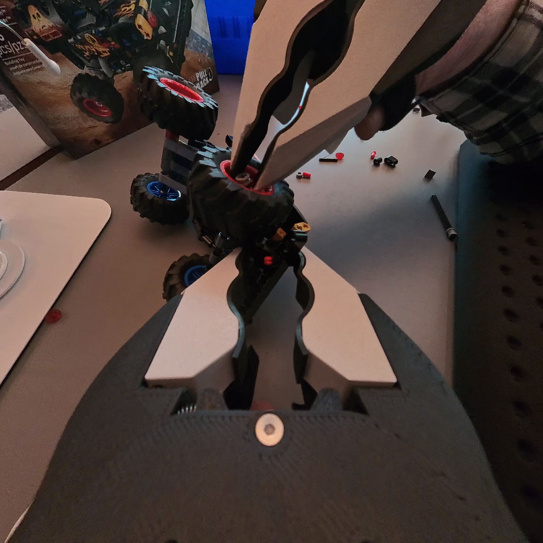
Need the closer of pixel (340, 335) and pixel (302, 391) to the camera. Pixel (340, 335)
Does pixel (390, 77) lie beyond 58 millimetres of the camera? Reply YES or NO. YES
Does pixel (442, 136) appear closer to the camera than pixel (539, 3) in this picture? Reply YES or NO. NO
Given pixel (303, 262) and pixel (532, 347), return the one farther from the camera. Pixel (532, 347)
